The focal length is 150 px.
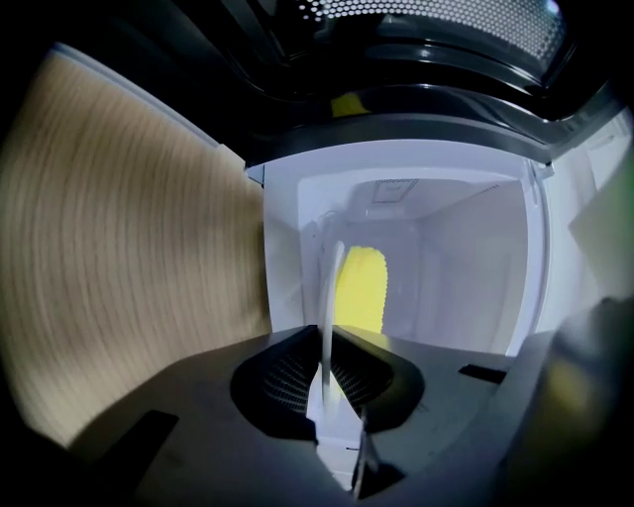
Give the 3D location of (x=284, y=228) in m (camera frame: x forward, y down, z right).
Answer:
(0.107, -0.018, -0.025)

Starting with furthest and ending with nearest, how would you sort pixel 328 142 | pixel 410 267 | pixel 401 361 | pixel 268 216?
pixel 410 267
pixel 268 216
pixel 328 142
pixel 401 361

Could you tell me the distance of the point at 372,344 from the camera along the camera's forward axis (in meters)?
0.070

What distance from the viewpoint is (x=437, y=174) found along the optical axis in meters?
0.083

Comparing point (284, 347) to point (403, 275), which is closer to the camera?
point (284, 347)

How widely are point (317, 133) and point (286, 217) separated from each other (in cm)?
5.9

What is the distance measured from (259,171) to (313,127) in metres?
0.055

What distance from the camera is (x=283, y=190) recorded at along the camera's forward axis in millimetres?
103

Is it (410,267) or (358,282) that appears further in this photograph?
(410,267)

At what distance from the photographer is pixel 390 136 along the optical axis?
6.7cm

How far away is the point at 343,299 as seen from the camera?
4.97 inches

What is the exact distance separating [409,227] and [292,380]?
1.005 feet

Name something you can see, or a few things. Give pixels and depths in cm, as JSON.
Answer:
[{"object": "white plate", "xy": [331, 296], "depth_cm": 10.2}, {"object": "yellow corn cob", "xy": [362, 287], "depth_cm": 13.1}]

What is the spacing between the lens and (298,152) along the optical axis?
84 mm

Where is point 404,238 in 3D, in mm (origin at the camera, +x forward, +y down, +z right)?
(276, -28, 171)

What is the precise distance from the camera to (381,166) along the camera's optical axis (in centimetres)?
8.5

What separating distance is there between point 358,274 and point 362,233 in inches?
6.67

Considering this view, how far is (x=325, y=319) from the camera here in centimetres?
9.9
